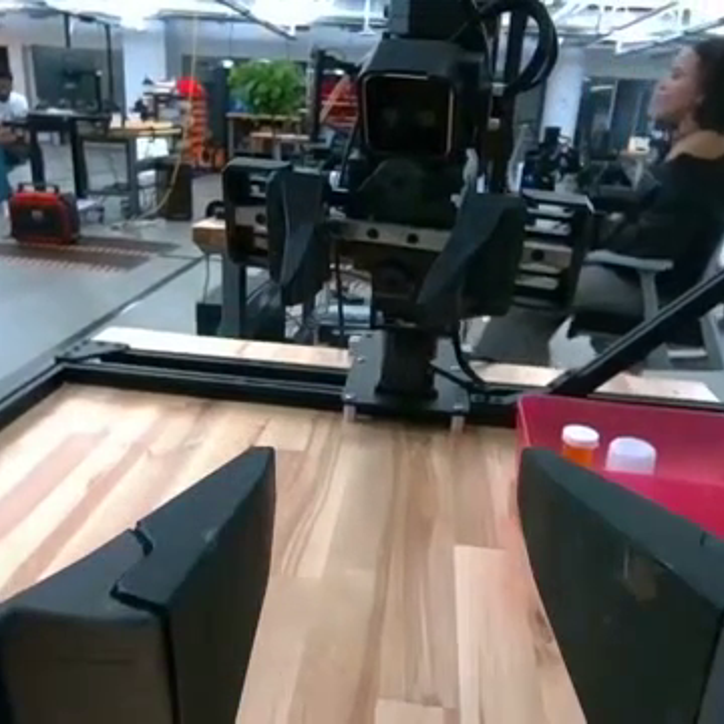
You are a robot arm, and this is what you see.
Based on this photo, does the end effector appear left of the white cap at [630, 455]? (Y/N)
Y
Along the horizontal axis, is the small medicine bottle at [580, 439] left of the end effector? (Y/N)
N
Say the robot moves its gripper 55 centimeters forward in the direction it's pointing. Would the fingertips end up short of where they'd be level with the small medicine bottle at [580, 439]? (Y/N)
N
